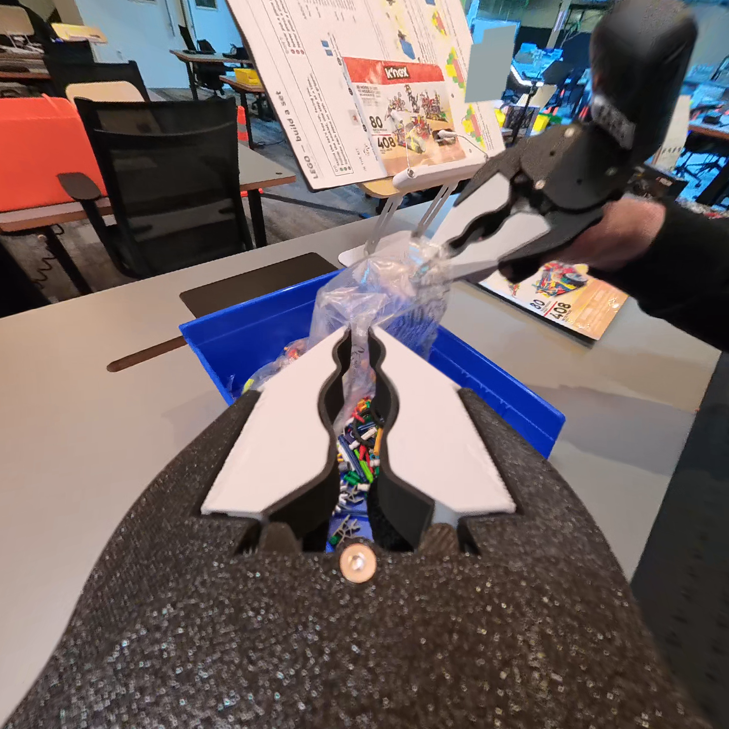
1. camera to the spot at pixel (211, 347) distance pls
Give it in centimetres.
Estimated at 31.7 centimetres.
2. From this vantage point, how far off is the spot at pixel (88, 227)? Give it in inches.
Maybe 95.1 inches.
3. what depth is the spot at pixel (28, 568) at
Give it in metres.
Roughly 0.240 metres from the viewpoint.
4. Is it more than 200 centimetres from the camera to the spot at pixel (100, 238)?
No.
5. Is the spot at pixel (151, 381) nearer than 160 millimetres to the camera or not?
No.
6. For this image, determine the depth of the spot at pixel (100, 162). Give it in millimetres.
Estimated at 910 millimetres.
